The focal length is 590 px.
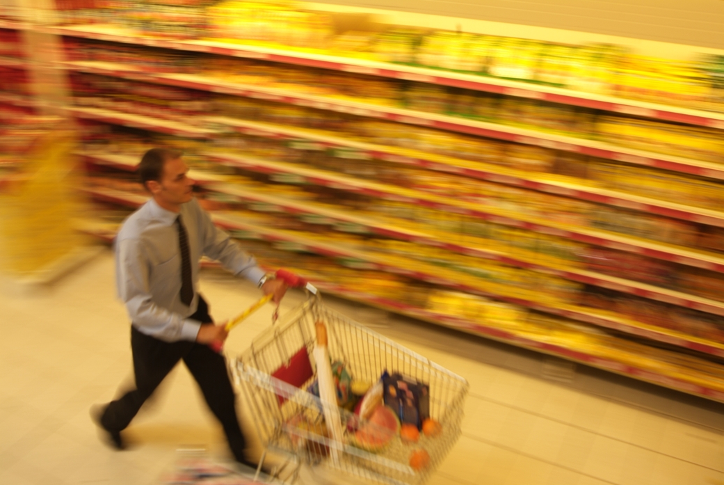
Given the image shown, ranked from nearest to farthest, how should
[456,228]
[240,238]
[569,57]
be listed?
[569,57], [456,228], [240,238]

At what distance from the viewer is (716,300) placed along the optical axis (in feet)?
9.33

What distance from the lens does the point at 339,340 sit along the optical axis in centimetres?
274

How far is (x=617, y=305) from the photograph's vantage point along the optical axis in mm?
3148

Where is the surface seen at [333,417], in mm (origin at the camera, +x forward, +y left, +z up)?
(2014, 97, -598)

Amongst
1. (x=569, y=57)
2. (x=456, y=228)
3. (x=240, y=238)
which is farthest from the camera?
(x=240, y=238)

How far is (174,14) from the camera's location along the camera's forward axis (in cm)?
365

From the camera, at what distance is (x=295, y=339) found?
3.15 m

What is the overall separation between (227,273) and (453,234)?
1751 mm

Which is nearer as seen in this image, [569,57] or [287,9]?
[569,57]

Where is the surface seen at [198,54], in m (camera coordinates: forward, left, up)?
(3.75, 1.04, 1.19)

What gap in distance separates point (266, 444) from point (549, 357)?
1950mm

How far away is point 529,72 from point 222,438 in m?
2.31

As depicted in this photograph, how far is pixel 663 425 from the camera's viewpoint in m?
3.05

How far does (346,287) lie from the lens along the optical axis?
3.73 meters

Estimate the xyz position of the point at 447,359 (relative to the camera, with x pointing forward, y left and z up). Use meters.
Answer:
(3.48, -0.50, -0.69)

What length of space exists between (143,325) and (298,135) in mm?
1655

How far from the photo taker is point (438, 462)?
6.94 ft

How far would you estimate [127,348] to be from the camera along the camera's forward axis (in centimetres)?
356

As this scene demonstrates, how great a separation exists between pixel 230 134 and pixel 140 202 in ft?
3.27

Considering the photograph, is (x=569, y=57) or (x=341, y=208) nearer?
(x=569, y=57)

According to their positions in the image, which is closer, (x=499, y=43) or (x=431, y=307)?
(x=499, y=43)

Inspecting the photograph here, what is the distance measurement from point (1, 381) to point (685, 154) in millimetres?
3696
